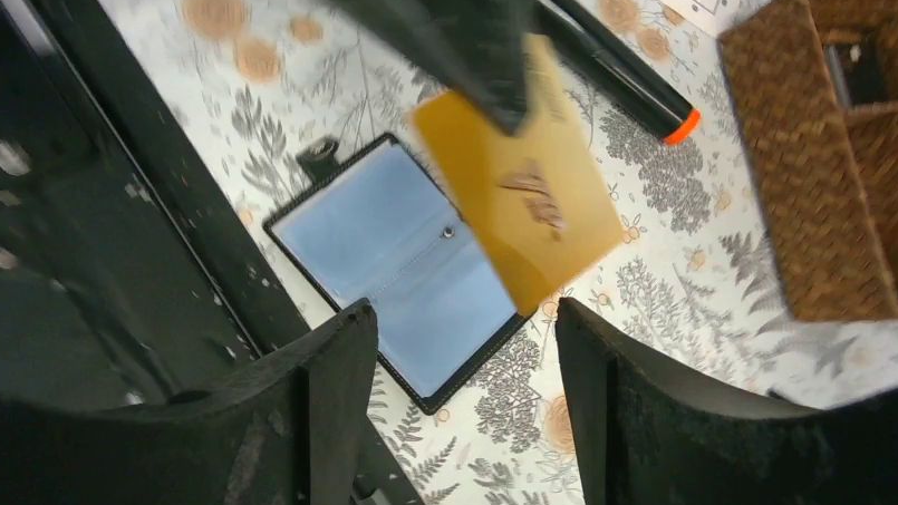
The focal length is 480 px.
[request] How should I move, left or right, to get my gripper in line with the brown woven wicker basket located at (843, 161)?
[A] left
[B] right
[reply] B
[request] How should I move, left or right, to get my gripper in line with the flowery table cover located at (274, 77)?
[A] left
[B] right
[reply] A
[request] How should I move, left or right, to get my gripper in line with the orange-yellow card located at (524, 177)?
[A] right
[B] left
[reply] A
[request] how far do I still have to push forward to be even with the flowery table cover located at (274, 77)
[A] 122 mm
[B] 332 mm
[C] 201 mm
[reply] C
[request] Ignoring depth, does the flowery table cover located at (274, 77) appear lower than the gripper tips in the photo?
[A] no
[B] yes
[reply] A
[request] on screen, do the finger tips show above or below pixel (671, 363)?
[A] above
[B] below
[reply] A
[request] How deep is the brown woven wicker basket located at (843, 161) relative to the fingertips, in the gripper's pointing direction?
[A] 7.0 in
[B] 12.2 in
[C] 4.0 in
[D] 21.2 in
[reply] A
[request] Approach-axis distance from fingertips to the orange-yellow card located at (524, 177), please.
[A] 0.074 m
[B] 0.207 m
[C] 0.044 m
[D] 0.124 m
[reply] C
